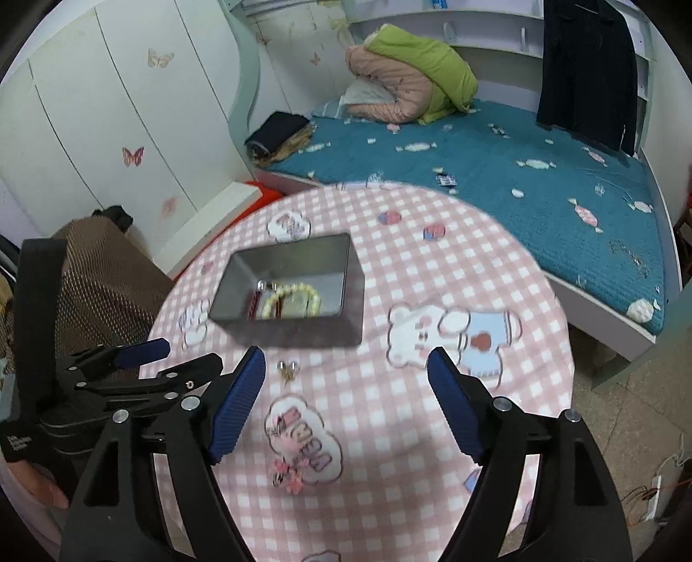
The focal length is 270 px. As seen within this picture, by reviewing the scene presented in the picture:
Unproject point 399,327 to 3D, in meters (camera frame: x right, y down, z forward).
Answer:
(0.053, 0.045, 0.256)

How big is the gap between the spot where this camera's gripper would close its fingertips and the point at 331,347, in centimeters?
13.2

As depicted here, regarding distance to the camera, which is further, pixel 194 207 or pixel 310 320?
pixel 194 207

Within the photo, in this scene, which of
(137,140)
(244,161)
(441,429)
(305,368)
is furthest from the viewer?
(244,161)

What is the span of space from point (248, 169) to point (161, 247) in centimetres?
65.3

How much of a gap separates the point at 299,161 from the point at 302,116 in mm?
287

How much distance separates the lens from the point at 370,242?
1.093 ft

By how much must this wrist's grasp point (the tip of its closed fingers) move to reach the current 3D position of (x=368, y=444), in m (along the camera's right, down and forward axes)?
(0.019, 0.102, 0.067)

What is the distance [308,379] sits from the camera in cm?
24.8

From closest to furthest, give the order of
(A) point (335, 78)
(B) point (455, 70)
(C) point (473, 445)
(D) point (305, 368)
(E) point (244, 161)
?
(C) point (473, 445) → (D) point (305, 368) → (B) point (455, 70) → (E) point (244, 161) → (A) point (335, 78)

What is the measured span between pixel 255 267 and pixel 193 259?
0.956 metres

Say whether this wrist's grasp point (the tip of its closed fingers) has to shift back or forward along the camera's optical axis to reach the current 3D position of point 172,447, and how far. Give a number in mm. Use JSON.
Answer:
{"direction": "back", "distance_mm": 80}

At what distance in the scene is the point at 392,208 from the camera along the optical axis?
0.361m

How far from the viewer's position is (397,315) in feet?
0.867

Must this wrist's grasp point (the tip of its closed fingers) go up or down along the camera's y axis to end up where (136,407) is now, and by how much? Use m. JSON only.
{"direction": "down", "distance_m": 0.022}

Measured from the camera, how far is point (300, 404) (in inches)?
9.19

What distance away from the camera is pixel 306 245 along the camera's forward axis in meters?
0.277

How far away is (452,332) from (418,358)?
0.041m

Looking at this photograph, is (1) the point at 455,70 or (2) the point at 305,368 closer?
(2) the point at 305,368

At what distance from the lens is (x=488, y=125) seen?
98.9 cm

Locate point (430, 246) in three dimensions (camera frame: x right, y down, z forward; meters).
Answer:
(0.100, -0.041, 0.303)

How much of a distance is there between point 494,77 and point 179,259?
1.950 m

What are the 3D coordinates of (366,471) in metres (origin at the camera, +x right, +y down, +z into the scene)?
(0.018, 0.159, 0.182)

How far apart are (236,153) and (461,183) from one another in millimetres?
1161

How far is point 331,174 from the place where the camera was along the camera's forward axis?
0.995 m

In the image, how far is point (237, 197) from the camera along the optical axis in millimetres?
1176

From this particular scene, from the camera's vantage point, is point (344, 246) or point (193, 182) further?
point (193, 182)
